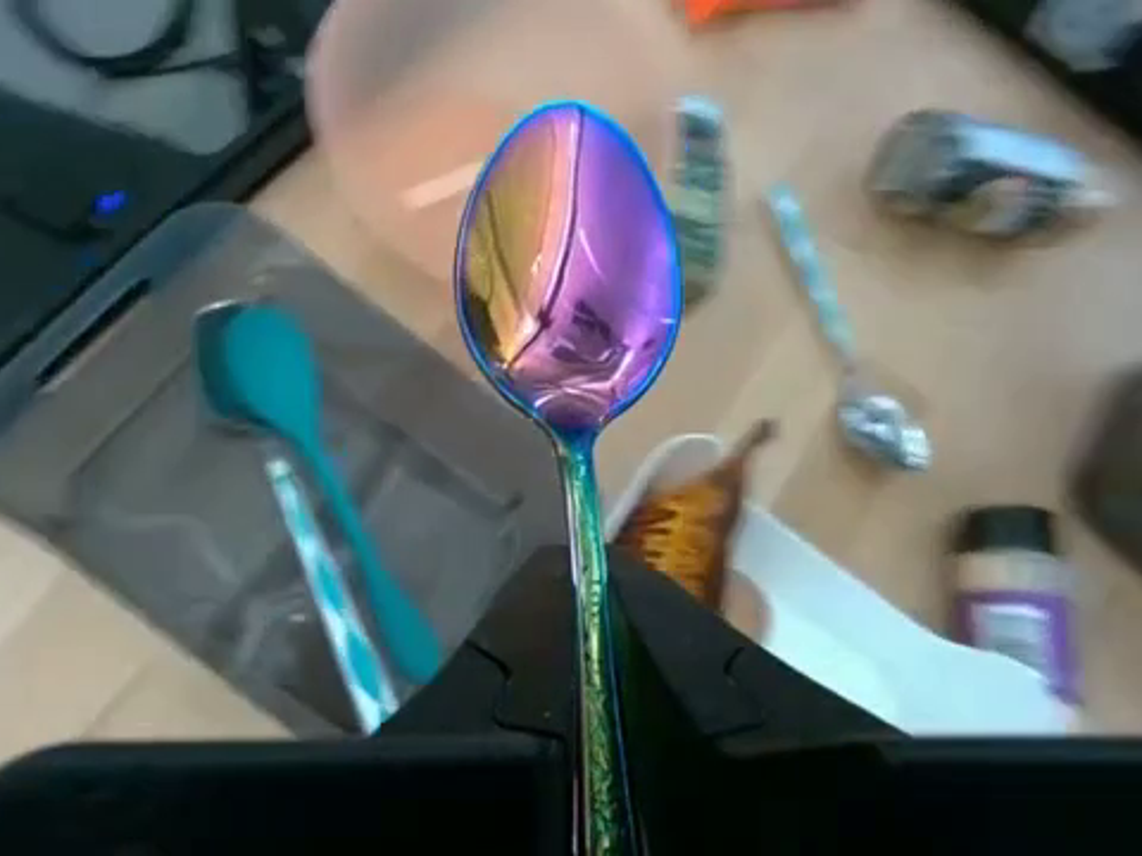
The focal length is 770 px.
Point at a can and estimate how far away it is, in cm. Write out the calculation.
Location: (983, 177)
Opposite edges: (878, 149), (1101, 209)
Size in pixels = √((1101 − 878)² + (209 − 149)²) = 231 px
Physical size ≈ 12.8 cm
Distance from the camera = focal length × physical size ÷ size in pixels = 770 × 12.8 ÷ 231 = 42.7 cm
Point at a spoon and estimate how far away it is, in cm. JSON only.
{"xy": [567, 274], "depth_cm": 11.0}
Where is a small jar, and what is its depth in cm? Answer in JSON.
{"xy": [1014, 609], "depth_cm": 36.0}
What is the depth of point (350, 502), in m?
0.34
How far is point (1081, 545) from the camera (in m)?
0.43
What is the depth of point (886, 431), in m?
0.40
